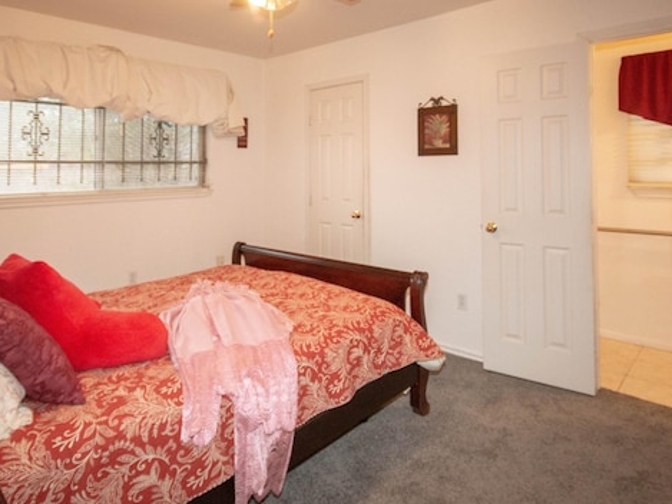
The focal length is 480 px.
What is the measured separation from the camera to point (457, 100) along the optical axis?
346 cm

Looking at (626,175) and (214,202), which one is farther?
(214,202)

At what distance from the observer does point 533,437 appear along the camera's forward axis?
94.7 inches

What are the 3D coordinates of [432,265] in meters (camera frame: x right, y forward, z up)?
(0.74, 3.68, -0.11)

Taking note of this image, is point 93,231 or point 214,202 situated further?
point 214,202

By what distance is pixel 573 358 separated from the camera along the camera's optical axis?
2.93m

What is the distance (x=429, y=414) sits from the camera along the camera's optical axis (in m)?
2.66

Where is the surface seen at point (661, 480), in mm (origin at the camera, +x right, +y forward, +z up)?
(1406, 2027, -988)

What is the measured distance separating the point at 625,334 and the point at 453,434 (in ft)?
7.33

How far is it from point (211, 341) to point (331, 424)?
64 cm

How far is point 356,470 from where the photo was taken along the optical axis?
2.15 meters

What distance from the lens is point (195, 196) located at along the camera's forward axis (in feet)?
14.5

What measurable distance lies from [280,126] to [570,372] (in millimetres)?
3325

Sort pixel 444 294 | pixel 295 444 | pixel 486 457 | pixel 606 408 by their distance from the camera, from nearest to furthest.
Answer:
1. pixel 295 444
2. pixel 486 457
3. pixel 606 408
4. pixel 444 294

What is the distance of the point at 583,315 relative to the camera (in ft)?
9.47

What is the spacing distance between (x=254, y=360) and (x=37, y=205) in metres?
2.66

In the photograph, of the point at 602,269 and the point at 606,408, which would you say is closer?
the point at 606,408

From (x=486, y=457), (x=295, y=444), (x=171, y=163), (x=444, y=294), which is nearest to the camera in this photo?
(x=295, y=444)

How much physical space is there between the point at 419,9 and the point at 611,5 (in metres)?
1.19

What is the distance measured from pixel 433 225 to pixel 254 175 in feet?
6.72

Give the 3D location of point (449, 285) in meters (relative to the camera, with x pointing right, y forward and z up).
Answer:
(0.85, 3.60, -0.26)

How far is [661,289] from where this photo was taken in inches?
144

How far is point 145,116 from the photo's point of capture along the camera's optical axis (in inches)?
164
